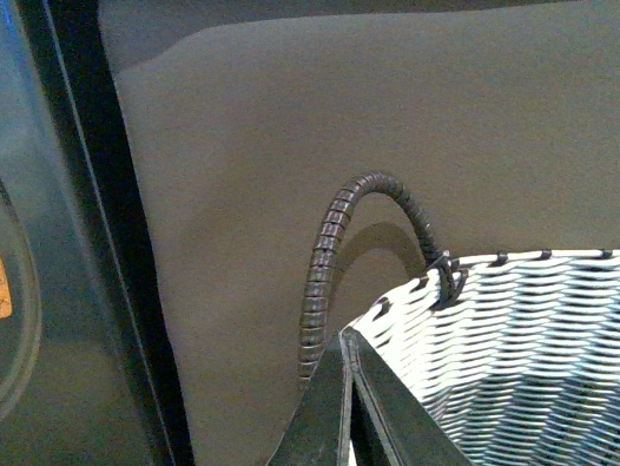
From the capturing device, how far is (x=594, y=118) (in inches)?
11.14

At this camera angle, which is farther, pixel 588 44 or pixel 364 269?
pixel 364 269

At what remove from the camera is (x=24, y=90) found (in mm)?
249

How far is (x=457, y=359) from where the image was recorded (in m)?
0.349

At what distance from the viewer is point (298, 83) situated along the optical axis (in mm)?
270

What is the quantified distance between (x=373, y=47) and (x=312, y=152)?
0.069 meters

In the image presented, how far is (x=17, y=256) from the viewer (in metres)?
0.309

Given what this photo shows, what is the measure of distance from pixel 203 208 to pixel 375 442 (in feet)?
0.851

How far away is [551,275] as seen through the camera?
1.074ft

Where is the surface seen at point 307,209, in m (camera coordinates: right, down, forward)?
(-0.002, -0.016, 0.311)

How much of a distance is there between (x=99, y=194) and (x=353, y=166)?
0.547 ft

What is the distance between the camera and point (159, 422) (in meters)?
0.425

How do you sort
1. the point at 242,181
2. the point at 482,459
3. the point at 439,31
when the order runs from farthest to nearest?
the point at 482,459 → the point at 242,181 → the point at 439,31

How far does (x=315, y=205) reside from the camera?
31.0 centimetres

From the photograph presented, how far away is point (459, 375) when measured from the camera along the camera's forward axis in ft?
1.182

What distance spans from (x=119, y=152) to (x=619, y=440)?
0.306m

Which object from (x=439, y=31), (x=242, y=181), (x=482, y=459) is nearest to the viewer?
(x=439, y=31)

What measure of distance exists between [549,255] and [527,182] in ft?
0.185

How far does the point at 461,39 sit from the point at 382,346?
0.176m

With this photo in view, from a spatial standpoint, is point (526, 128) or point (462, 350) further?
point (462, 350)

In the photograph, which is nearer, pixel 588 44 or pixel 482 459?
pixel 588 44

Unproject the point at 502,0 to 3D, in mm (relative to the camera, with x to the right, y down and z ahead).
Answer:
(102, -123, 251)

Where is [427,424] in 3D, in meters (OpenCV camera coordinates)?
(0.017, 0.029, 0.070)
